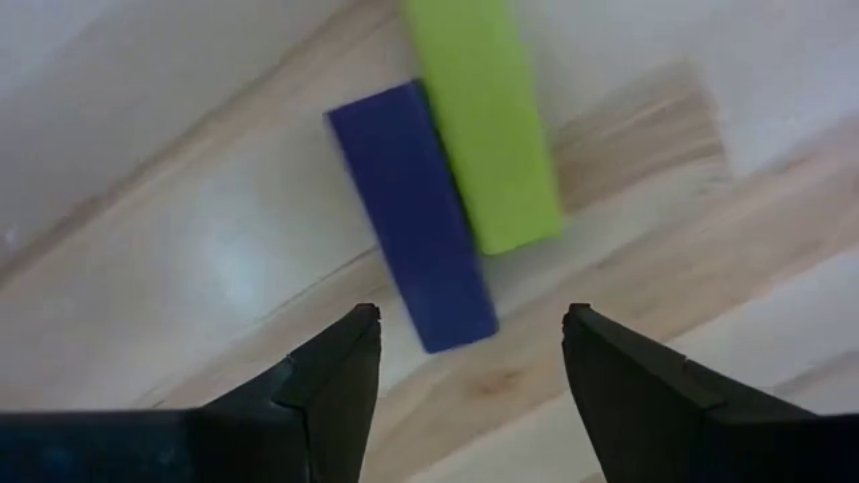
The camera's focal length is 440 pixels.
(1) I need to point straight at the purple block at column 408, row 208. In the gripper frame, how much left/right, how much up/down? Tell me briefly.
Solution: Shift 1.6 cm to the left and 2.6 cm up.
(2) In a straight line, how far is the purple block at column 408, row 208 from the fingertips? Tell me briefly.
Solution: 3.3 cm.
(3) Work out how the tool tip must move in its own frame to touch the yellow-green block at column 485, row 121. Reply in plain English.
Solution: 0.2 cm to the right, 4.8 cm up and 1.3 cm forward in the hand's frame.
